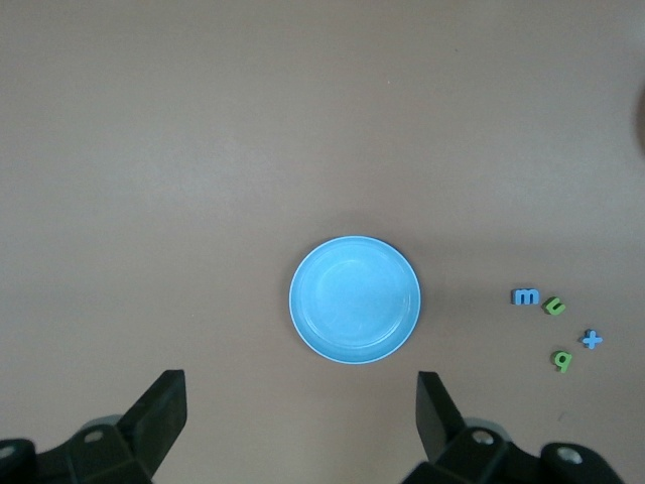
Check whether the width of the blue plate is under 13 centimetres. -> No.
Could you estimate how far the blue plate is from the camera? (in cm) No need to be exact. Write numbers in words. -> Sixty-two centimetres.
